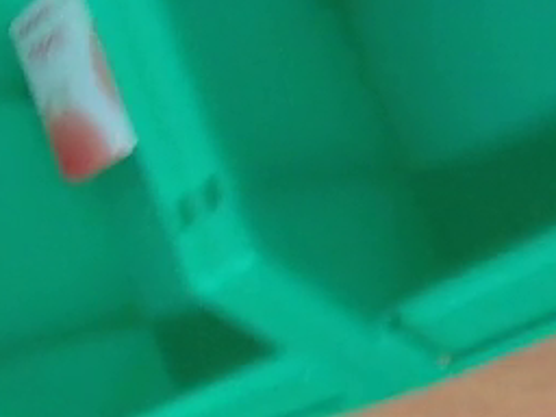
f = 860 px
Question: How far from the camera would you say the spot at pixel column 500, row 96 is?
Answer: 8.6 in

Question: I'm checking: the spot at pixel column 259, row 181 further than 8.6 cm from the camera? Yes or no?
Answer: Yes

